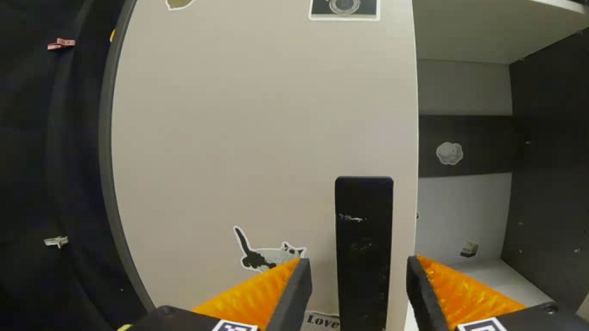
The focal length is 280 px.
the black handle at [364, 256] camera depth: 14 cm
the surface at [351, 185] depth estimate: 14 cm
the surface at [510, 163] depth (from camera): 41 cm
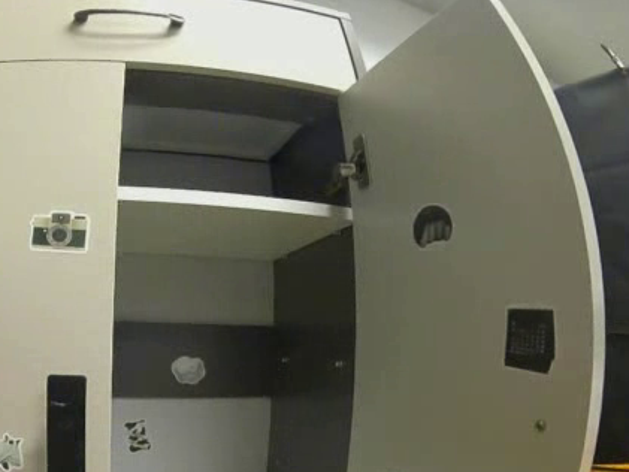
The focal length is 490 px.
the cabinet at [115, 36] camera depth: 43 cm
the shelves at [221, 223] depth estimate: 53 cm
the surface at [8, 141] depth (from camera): 36 cm
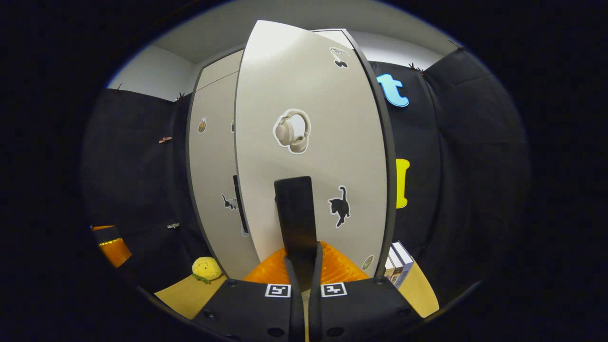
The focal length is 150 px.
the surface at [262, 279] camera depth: 7 cm
